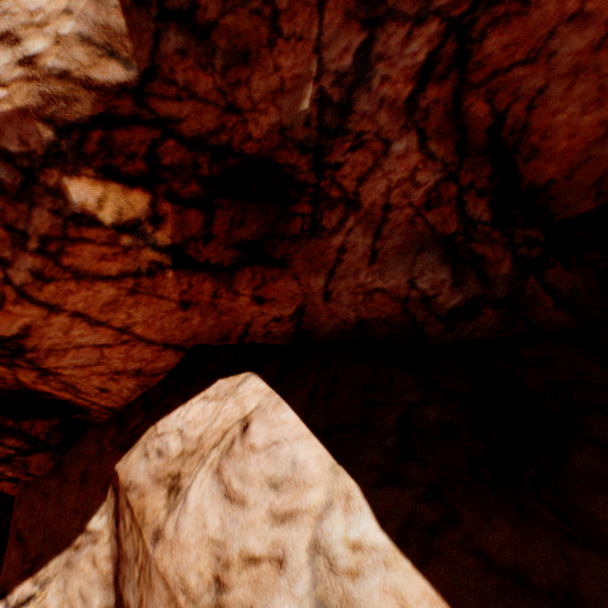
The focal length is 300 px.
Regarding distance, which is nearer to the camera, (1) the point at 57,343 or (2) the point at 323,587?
(2) the point at 323,587

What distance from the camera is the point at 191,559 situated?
3266mm

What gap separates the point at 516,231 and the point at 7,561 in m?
10.0

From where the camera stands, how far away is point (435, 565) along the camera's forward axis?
2498 mm

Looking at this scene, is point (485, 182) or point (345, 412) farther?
point (485, 182)

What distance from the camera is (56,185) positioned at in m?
3.62

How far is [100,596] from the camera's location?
13.9 feet

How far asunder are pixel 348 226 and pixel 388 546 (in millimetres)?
3697

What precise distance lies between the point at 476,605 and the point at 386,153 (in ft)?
15.3

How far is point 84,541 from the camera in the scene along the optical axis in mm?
4770

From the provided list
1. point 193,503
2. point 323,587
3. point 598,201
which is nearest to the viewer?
point 323,587

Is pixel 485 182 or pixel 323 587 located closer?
pixel 323 587

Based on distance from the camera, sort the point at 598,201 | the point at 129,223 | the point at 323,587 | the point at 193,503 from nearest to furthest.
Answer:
1. the point at 323,587
2. the point at 193,503
3. the point at 129,223
4. the point at 598,201

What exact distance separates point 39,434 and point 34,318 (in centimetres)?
291

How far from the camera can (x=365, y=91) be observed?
3.94 m

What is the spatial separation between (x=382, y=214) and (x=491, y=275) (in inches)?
69.1

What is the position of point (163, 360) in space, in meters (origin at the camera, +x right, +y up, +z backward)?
(-2.40, -0.97, -5.21)

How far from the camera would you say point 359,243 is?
14.6 feet

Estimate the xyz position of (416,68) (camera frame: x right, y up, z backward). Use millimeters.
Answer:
(1409, 2943, -3805)

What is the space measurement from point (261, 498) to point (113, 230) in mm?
3663

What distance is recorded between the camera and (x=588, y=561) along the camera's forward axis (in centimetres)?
225

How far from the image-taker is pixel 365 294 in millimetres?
4629

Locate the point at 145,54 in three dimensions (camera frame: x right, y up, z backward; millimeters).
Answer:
(-2020, 3185, -3883)
